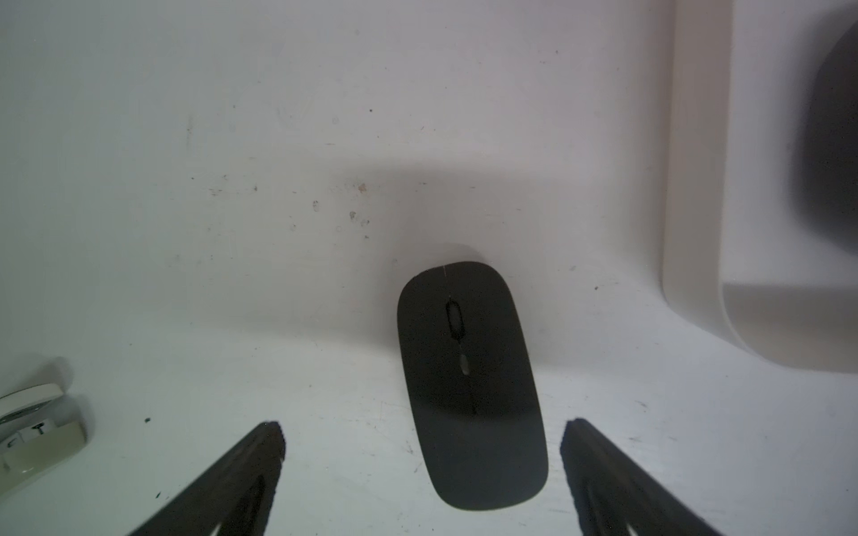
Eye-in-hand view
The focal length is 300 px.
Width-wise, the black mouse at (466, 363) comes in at 5.7 centimeters.
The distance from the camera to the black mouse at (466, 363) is 13.5 centimeters.
